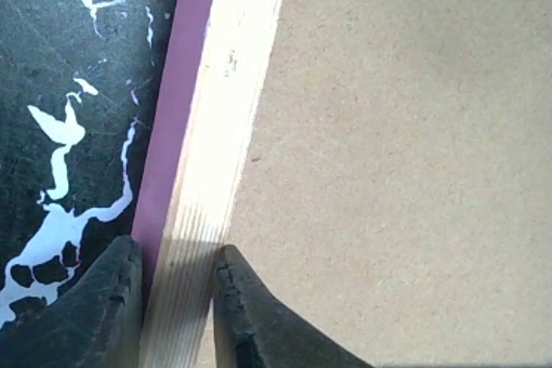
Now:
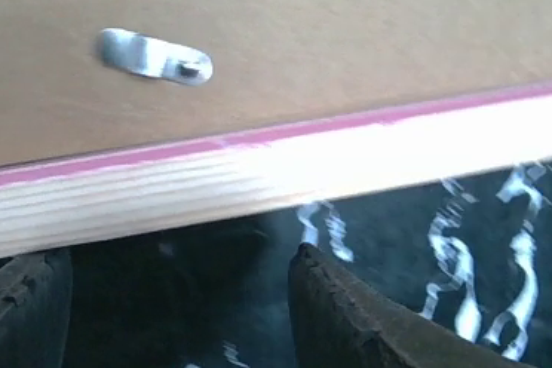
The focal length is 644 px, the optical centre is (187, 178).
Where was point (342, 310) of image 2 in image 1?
on the gripper
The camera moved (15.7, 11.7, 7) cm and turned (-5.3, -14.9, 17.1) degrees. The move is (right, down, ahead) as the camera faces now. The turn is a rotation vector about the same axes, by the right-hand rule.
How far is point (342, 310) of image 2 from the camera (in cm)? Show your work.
In image 1: it moves with the camera, so can't triangulate
Estimated depth ≈ 9.9 cm
